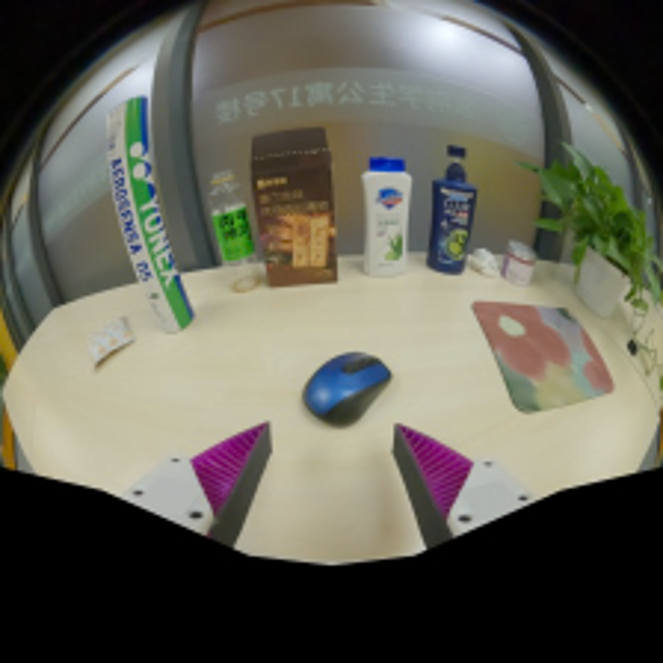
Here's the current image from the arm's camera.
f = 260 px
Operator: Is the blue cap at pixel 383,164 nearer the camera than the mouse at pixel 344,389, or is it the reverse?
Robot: Depth-wise, of the blue cap at pixel 383,164 and the mouse at pixel 344,389, the nearer is the mouse.
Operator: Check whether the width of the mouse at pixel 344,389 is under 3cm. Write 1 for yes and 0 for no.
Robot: 0
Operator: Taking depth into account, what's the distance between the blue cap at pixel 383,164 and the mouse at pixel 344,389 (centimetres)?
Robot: In the real scene, the blue cap at pixel 383,164 and the mouse at pixel 344,389 are separated by 32.0cm, point to point.
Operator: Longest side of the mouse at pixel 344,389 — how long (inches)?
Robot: At its longest, the mouse at pixel 344,389 measures roughly 3.1in.
